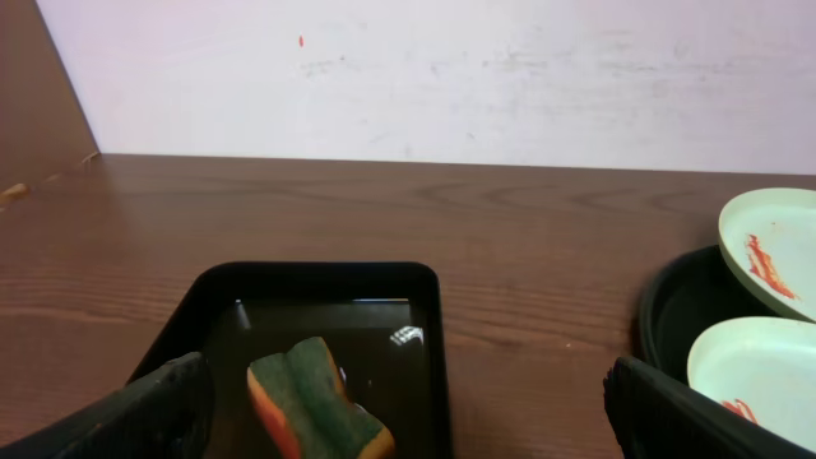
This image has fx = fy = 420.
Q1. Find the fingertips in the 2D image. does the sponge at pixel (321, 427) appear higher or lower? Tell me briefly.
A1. The sponge at pixel (321, 427) is lower in the 2D image.

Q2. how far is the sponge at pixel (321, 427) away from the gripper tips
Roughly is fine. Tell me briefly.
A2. 16 centimetres, roughly.

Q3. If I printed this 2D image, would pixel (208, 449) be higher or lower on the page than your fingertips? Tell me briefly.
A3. Pixel (208, 449) is lower in the 2D image.

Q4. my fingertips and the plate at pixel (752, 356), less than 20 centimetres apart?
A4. Nope

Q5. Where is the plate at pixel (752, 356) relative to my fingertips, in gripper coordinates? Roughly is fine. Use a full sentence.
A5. Move the gripper 24 centimetres right, 14 centimetres down and 15 centimetres forward.

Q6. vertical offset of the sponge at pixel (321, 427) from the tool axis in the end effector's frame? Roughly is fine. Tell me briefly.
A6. You'd move 12 centimetres down.

